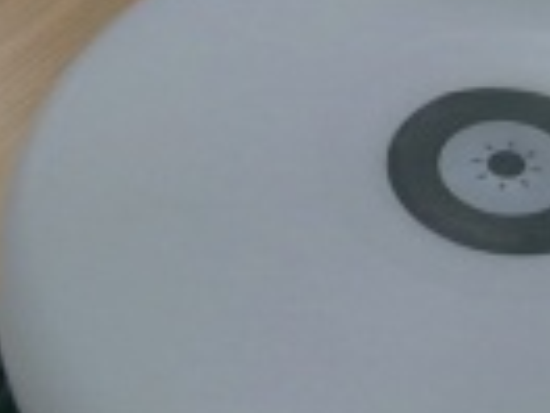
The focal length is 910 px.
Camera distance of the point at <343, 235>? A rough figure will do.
6 centimeters
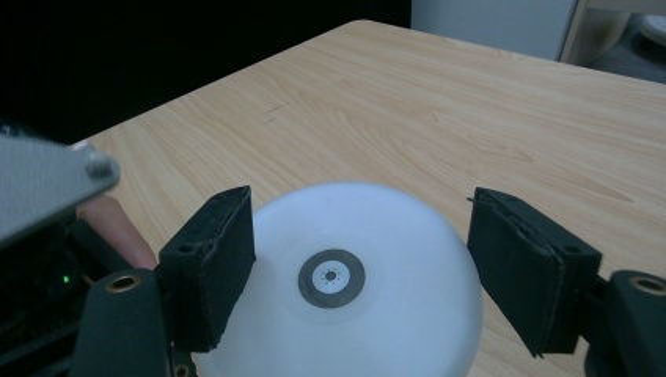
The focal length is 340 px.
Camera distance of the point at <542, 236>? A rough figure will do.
7 centimeters
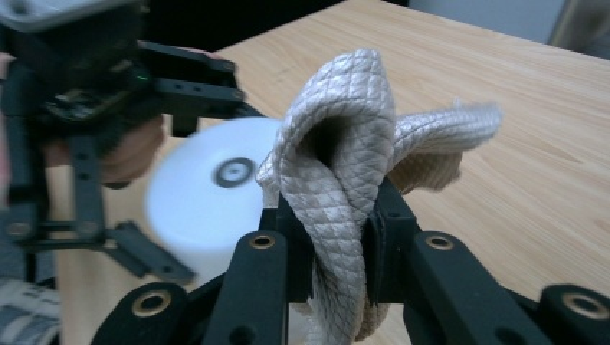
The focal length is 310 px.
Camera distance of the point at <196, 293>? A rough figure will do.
6 centimeters
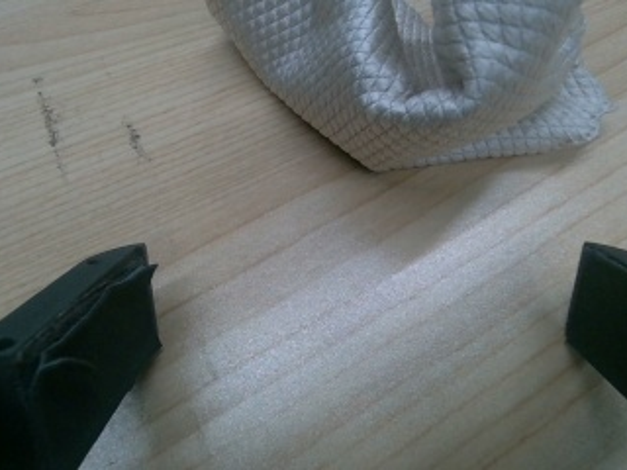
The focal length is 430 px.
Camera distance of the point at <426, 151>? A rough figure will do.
9 centimeters
